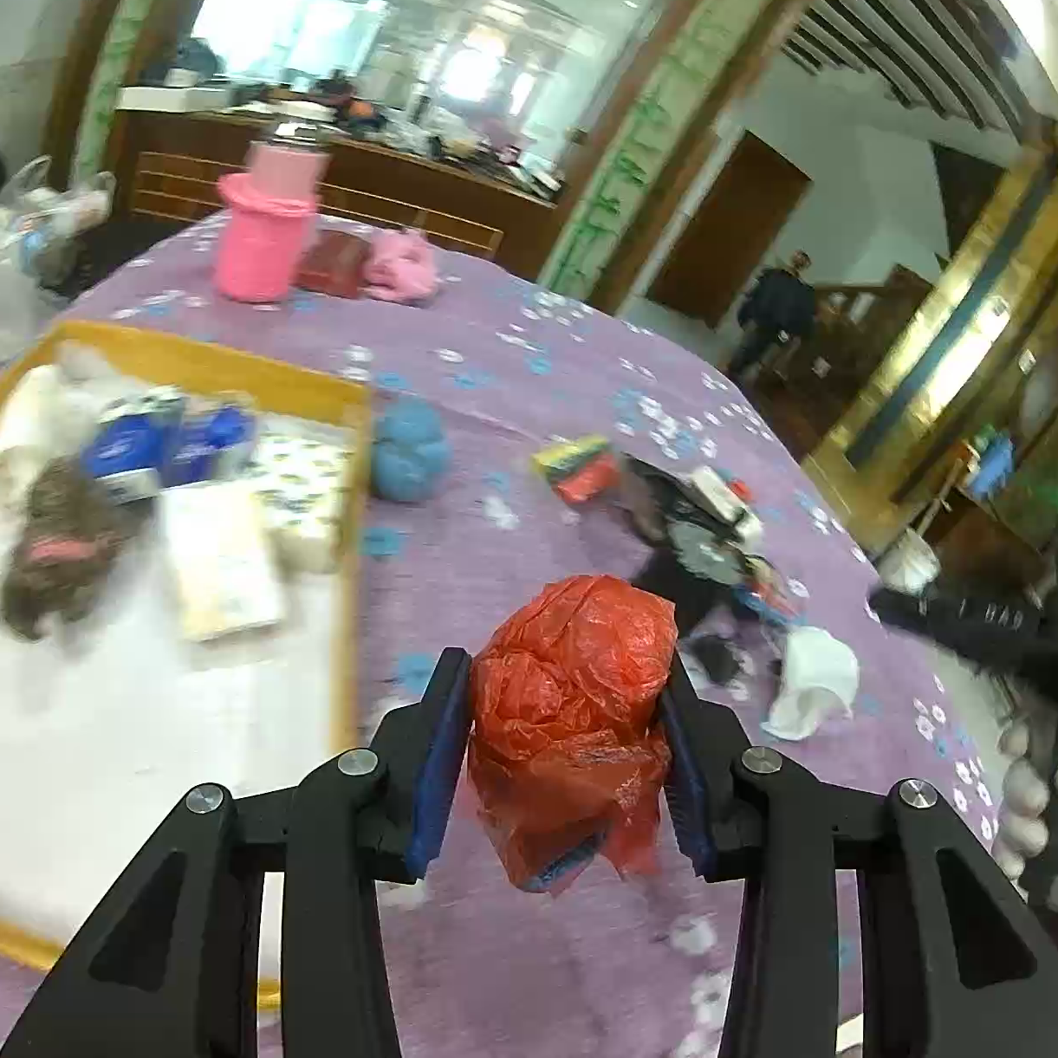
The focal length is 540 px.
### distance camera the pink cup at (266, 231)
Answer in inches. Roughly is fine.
14 inches.

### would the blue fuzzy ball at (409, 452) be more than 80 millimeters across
No

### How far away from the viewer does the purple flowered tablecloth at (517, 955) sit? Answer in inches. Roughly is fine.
6 inches from the camera.

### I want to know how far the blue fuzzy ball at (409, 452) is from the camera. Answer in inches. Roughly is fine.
Around 12 inches.

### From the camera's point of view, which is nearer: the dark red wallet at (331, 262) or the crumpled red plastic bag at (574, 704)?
The crumpled red plastic bag sits closer.

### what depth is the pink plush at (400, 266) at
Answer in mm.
Its depth is about 519 millimeters.

